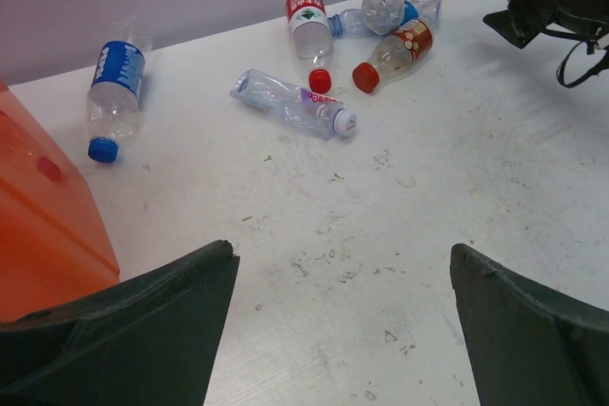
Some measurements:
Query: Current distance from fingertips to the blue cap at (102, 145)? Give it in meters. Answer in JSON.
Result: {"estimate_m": 0.43}
